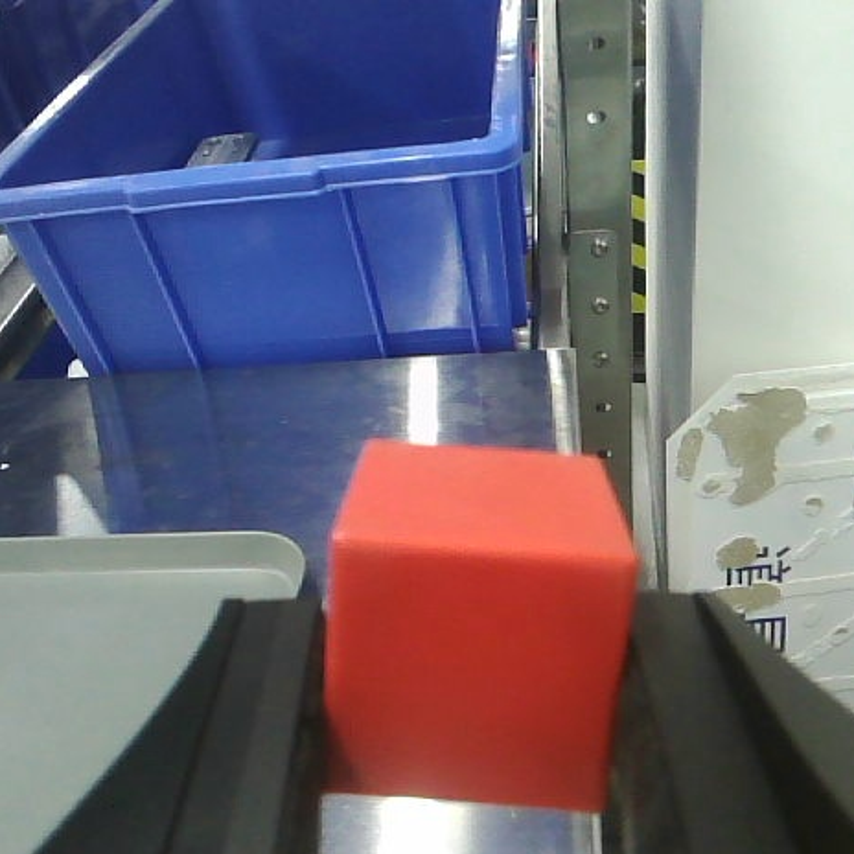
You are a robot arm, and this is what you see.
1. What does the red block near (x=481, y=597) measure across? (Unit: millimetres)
It's about 32 mm across.
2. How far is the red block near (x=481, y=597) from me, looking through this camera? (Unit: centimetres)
Its depth is about 9.5 cm.
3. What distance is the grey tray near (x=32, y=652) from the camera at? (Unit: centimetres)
Around 40.6 cm.
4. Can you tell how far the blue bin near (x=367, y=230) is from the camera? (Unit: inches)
It's about 22.2 in away.
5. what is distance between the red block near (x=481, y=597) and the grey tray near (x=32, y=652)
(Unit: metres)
Close to 0.376 m.
